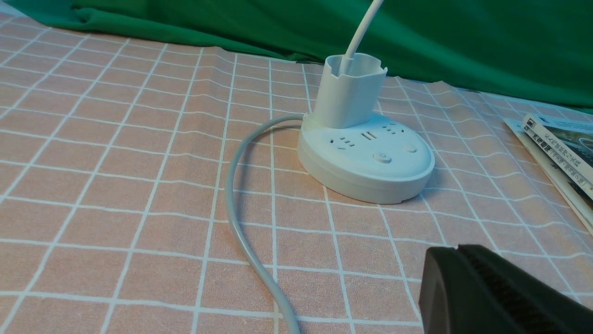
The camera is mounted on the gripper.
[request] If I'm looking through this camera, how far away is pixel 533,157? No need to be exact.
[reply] 464 millimetres
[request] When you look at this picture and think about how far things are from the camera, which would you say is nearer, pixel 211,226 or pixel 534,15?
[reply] Pixel 211,226
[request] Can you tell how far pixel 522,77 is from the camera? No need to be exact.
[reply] 607 millimetres
